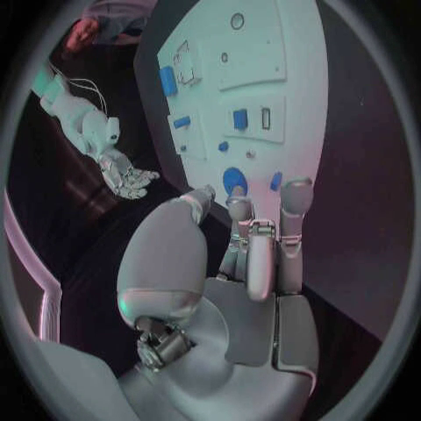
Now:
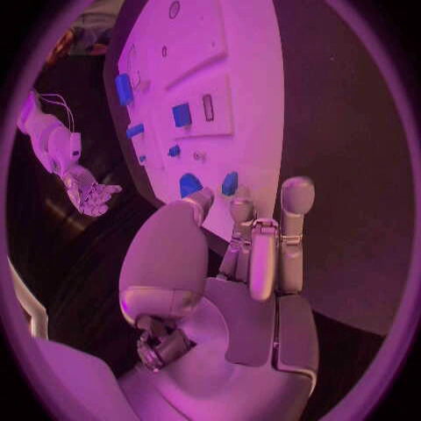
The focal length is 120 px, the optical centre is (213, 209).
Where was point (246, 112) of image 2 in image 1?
[296, 129]
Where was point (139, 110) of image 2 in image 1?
[183, 102]
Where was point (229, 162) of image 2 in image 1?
[276, 164]
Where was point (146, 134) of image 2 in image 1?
[191, 127]
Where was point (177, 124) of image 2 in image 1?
[234, 126]
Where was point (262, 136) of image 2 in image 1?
[306, 150]
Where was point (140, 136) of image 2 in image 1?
[184, 127]
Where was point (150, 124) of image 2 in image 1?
[197, 119]
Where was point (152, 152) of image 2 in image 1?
[195, 143]
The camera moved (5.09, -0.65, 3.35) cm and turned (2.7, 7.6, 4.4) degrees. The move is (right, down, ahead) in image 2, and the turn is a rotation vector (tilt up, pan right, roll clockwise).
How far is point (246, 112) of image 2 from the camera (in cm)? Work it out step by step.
Same point in image 1: (296, 129)
Lens distortion: too large to triangulate
Depth ≈ 10.1 cm
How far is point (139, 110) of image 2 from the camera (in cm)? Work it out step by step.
Same point in image 1: (183, 102)
Lens distortion: too large to triangulate
Depth ≈ 20.8 cm
